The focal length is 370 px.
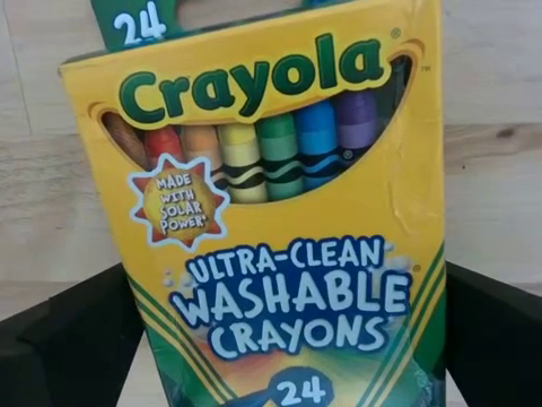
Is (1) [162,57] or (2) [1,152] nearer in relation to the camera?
(1) [162,57]

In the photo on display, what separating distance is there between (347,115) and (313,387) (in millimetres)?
62

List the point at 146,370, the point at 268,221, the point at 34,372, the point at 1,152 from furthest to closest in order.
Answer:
the point at 146,370 → the point at 1,152 → the point at 268,221 → the point at 34,372

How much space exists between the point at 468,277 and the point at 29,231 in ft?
0.411

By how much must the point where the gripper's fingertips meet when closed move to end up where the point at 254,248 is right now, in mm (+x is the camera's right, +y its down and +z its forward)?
(-7, -11, -31)

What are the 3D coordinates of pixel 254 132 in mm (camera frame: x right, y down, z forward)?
(-3, -14, 73)

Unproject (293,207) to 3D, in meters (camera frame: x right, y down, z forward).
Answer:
(0.004, 0.001, 0.077)

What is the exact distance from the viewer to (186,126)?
73 millimetres

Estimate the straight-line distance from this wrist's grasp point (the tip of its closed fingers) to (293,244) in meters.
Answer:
0.033

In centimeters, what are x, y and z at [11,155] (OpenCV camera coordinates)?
(-7.6, -1.4, 10.3)

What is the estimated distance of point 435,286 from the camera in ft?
0.265

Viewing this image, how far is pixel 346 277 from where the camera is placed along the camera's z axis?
8.0 centimetres

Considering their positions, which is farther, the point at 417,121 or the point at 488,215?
the point at 488,215

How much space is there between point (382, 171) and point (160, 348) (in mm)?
64

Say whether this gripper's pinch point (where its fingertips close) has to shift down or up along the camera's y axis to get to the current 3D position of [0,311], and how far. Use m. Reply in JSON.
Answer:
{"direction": "down", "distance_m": 0.018}

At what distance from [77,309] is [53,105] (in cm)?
6.0

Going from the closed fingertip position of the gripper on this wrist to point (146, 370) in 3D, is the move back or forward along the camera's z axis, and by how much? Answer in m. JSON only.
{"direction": "forward", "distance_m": 0.019}

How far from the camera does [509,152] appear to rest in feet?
0.323

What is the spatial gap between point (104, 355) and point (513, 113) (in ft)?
0.372

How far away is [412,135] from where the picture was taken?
0.242 ft

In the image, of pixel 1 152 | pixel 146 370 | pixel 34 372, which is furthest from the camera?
pixel 146 370

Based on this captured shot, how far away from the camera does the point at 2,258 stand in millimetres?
115

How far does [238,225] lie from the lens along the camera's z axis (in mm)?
78

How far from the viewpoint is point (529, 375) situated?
0.070m

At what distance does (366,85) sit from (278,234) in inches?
1.35

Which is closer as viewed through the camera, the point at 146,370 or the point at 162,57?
the point at 162,57

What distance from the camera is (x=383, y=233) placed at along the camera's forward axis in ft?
0.256
